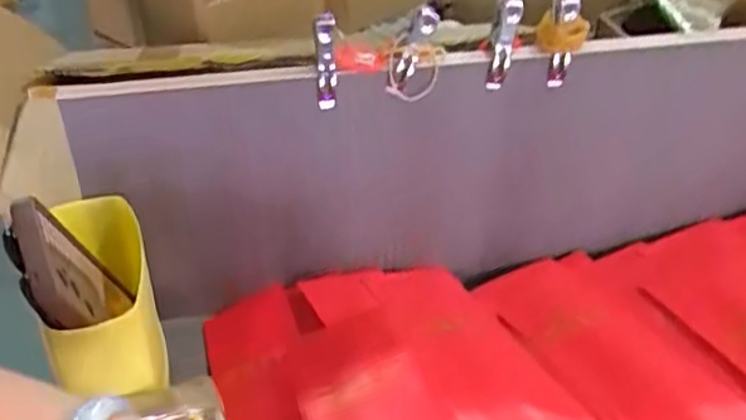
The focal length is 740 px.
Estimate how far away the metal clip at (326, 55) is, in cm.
50.2
